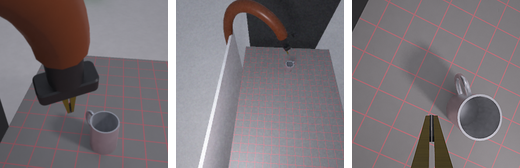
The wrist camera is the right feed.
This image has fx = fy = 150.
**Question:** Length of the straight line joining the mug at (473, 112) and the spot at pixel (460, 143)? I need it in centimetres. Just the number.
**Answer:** 6.4

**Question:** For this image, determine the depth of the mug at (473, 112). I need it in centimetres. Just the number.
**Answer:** 28.9

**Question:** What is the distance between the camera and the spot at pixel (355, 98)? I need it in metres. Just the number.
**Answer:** 0.263

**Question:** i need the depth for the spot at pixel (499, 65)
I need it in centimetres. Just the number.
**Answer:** 30.4

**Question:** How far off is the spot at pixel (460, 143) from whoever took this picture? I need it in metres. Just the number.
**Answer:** 0.288

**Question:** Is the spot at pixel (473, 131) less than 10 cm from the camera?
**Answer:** No.

